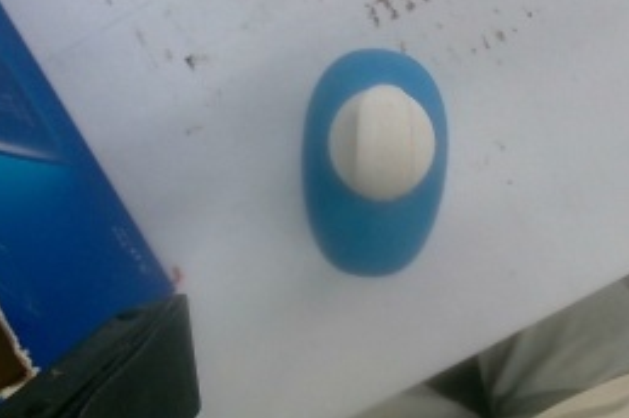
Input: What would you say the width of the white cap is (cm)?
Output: 3.2 centimetres.
